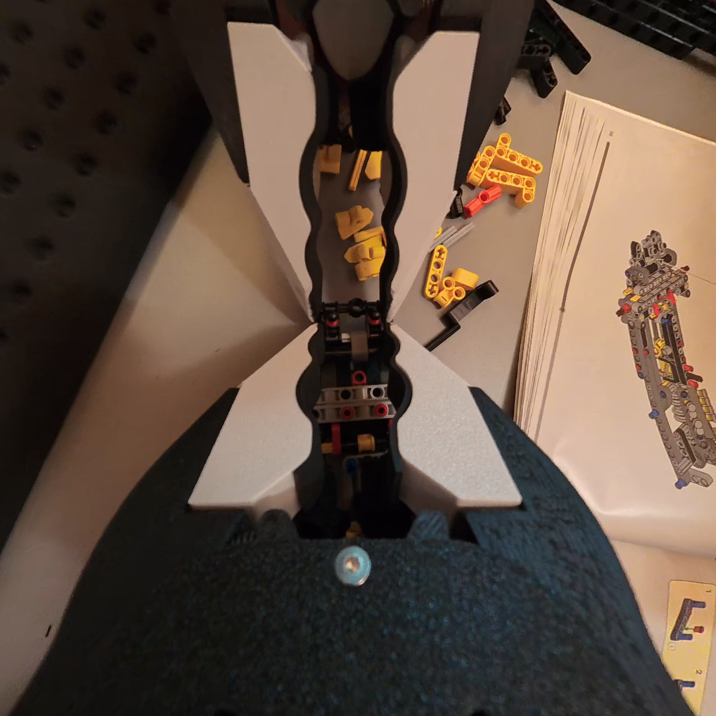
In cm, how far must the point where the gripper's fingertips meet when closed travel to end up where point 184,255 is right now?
10.0

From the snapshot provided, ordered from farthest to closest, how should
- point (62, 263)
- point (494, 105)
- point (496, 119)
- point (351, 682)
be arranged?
point (496, 119) > point (62, 263) > point (494, 105) > point (351, 682)

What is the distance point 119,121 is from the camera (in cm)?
14.0

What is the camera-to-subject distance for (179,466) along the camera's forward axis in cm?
7.0

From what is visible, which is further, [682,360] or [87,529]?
[682,360]

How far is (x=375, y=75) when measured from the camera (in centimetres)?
11.1

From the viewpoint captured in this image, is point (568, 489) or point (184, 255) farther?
point (184, 255)

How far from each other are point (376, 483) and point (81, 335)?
6.18 inches

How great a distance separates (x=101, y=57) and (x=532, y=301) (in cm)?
25.2

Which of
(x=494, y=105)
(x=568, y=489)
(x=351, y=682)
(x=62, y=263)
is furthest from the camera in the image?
(x=62, y=263)

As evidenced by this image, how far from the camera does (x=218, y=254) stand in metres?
0.163

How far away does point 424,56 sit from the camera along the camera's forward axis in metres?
0.087

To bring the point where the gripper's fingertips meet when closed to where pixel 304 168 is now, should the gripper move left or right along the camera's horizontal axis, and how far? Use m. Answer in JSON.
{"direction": "left", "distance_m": 0.019}

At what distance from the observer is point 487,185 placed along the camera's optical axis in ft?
0.595

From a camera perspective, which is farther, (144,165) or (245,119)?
(144,165)

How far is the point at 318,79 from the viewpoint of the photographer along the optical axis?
9.1 centimetres

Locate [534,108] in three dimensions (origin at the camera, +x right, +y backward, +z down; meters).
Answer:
(0.112, -0.191, -0.159)

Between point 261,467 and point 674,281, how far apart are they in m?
0.272

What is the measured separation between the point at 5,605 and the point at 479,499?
0.739 ft

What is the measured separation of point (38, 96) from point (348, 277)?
0.523 ft

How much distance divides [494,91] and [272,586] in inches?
5.45

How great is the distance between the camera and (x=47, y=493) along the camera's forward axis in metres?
0.147

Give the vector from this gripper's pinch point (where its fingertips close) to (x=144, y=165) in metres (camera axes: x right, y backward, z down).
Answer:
(-0.102, 0.007, -0.078)

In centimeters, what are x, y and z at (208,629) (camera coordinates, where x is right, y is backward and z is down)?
(-2.1, -4.3, 3.9)

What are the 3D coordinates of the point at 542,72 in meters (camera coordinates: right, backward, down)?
(0.113, -0.184, -0.175)

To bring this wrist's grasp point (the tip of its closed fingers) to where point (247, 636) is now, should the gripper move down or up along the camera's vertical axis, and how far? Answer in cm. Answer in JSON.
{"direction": "down", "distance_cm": 5.4}

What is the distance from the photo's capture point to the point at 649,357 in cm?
18.7
